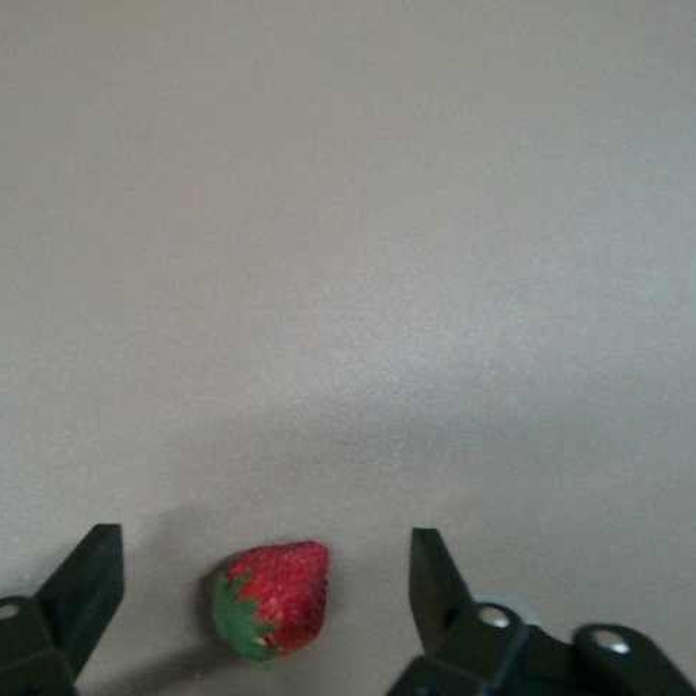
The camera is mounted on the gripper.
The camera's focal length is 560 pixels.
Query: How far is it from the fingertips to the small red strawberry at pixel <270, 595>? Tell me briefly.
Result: The small red strawberry at pixel <270, 595> sits 0.3 inches from the gripper's fingertips.
